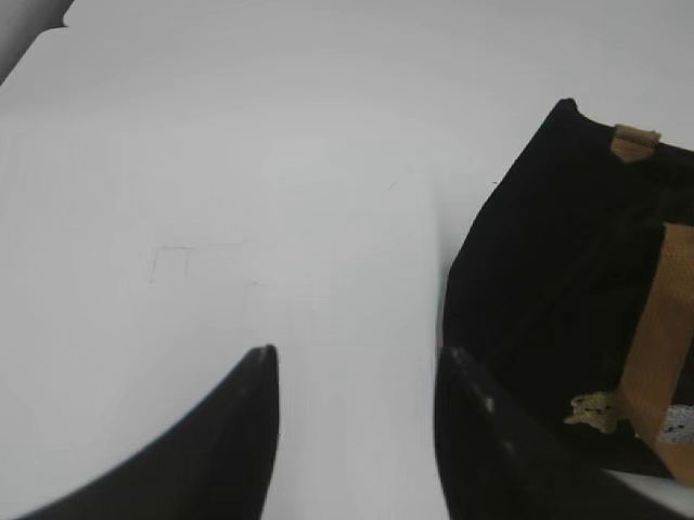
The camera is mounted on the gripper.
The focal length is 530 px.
How far back from the lens is the bag at column 541, row 272?
30.7cm.
In the actual world, the spot at column 407, row 299 is how far from the bag at column 541, row 272?
About 16.2cm apart.
If I drew a straight line from the spot at column 595, row 180 to the spot at column 182, row 261, how long would it be?
It comes to 33.2cm.
Could you estimate how far the spot at column 318, row 494 is from the camera?
About 34.2cm.
What's the range from the camera to the spot at column 595, row 180?
That's 29.5cm.
